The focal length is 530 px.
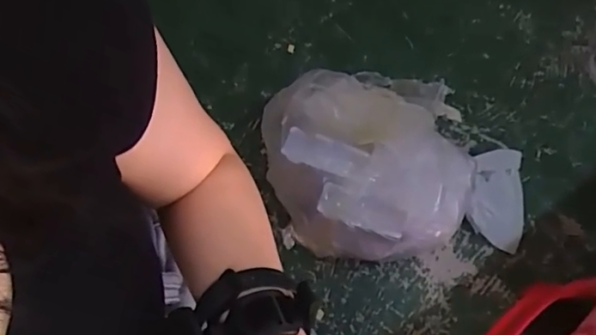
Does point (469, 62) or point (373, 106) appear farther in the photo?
point (469, 62)

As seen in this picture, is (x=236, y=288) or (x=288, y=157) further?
(x=288, y=157)

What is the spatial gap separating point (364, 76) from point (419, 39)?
12.66 inches

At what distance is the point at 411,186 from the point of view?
3.284ft

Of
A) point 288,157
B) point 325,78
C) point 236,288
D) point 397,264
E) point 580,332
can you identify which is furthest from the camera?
point 325,78

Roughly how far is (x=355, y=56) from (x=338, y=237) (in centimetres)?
62.0

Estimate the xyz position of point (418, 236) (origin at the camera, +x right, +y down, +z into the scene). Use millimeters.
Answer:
(224, 129, 989)

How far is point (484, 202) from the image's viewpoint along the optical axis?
117.8 cm

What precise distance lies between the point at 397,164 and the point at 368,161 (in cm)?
5.4

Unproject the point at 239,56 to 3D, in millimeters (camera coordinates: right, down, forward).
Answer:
(-169, -320, 1531)

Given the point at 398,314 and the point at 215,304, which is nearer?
the point at 215,304

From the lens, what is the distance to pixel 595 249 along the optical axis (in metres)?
1.187

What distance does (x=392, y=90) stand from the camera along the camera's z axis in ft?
3.940

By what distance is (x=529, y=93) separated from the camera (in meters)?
1.347

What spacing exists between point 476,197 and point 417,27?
0.566m

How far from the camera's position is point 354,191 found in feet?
3.252

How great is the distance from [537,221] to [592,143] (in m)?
0.272

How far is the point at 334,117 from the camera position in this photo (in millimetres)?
1126

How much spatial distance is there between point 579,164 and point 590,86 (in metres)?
0.222

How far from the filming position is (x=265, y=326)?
0.307m

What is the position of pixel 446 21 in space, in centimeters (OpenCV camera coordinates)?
(41.0, -40.3, 147.3)

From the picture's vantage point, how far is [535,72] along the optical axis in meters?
1.374

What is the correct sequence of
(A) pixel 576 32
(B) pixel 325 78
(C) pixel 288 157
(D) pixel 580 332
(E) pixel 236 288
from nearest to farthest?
(E) pixel 236 288 → (D) pixel 580 332 → (C) pixel 288 157 → (B) pixel 325 78 → (A) pixel 576 32
